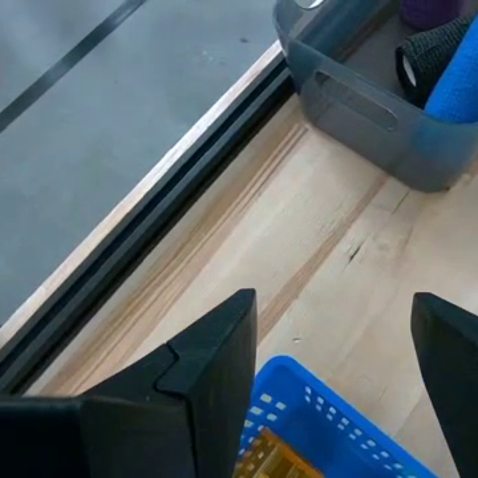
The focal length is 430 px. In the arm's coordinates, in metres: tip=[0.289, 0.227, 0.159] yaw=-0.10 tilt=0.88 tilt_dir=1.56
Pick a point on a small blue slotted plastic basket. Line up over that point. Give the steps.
Small blue slotted plastic basket: pixel (299, 409)
Going straight down, the gripper lands at: (341, 389)
Gap right in the image ≈ -0.023 m
Gap up in the image ≈ -0.001 m
Image right, in the arm's axes = (cos(yaw), sin(yaw)) = (cos(-0.10), sin(-0.10)) = (0.995, -0.100)
Image up, in the arm's axes = (-sin(yaw), cos(yaw)) = (0.100, 0.995)
Move = gap right × image right + gap up × image up = -0.023 × (0.995, -0.100) + (-0.001) × (0.100, 0.995) = (-0.023, 0.001) m
Goal = tip + move = (0.289, 0.227) + (-0.023, 0.001) = (0.266, 0.228) m
Distance to move = √((-0.023)² + 0.001²) = 0.023 m
Lined up to begin with (within 0.02 m)? 0.023 ≥ 0.02, so no
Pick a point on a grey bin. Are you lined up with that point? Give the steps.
Grey bin: pixel (340, 35)
Going straight down, the gripper lands at: (341, 389)
Gap right in the image ≈ 0.013 m
Gap up in the image ≈ 0.254 m
Image right, in the arm's axes = (cos(yaw), sin(yaw)) = (cos(-0.10), sin(-0.10)) = (0.995, -0.100)
Image up, in the arm's axes = (-sin(yaw), cos(yaw)) = (0.100, 0.995)
Move = gap right × image right + gap up × image up = 0.013 × (0.995, -0.100) + 0.254 × (0.100, 0.995) = (0.038, 0.251) m
Goal = tip + move = (0.289, 0.227) + (0.038, 0.251) = (0.327, 0.478) m
Distance to move = √(0.038² + 0.251²) = 0.254 m
Lined up (within 0.02 m)? 0.254 ≥ 0.02, so no
